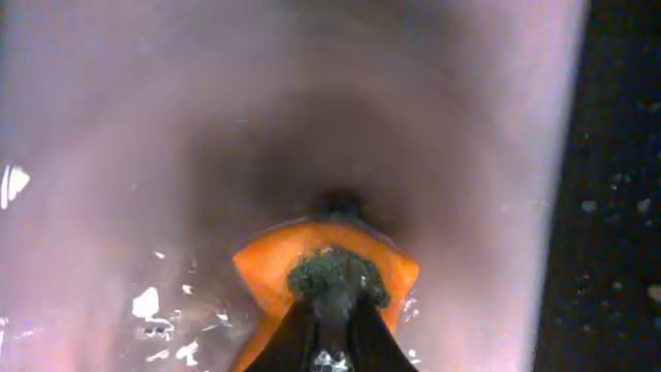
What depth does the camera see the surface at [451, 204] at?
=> Its depth is about 11.0 cm.
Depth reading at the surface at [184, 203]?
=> The depth is 10.0 cm.
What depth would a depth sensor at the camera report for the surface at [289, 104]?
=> It's about 10.1 cm away.
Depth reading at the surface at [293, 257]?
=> Depth: 8.7 cm.
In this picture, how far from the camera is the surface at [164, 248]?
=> It's about 10.1 cm away.
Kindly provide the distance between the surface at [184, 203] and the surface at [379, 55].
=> It's about 7.4 cm.
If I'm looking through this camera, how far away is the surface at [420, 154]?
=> I'd estimate 10.7 cm.
